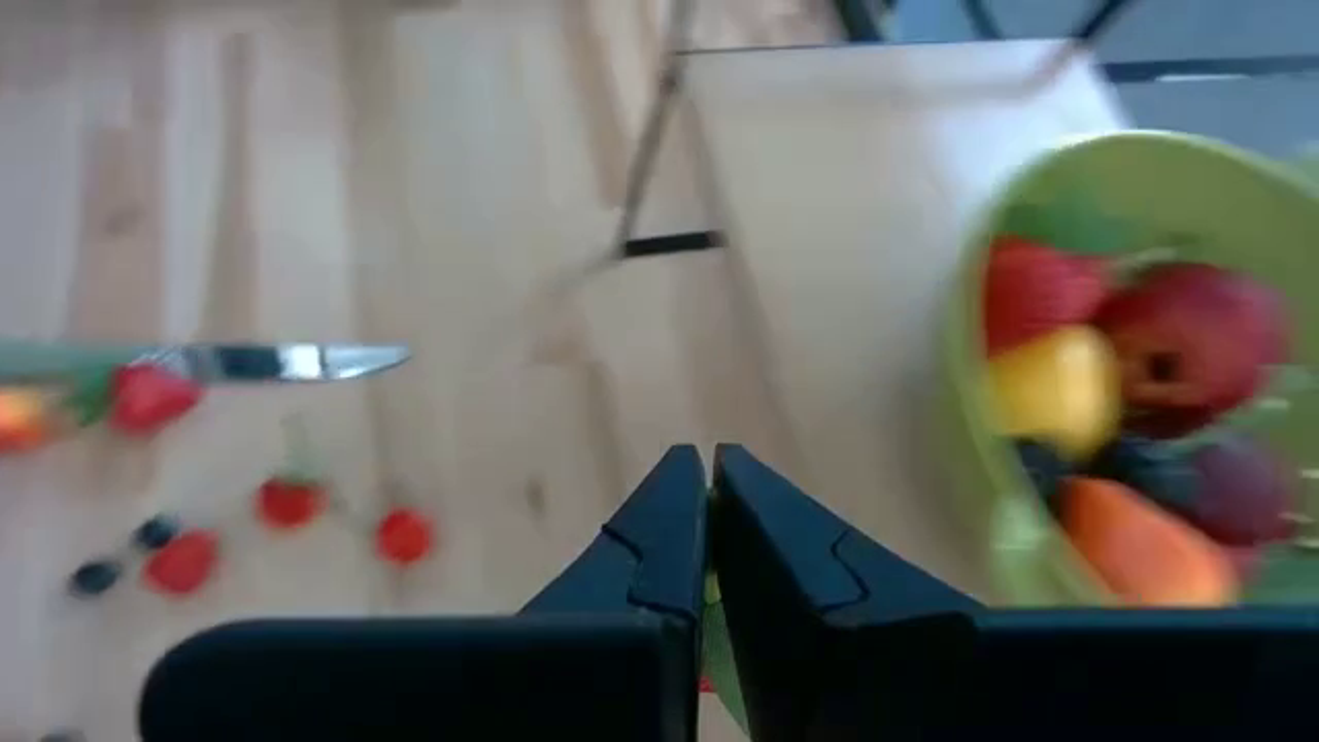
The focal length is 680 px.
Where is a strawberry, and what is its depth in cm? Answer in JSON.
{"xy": [153, 394], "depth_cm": 30.5}
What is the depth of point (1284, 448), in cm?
18.5
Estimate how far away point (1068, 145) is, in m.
0.18
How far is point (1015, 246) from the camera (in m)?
0.18
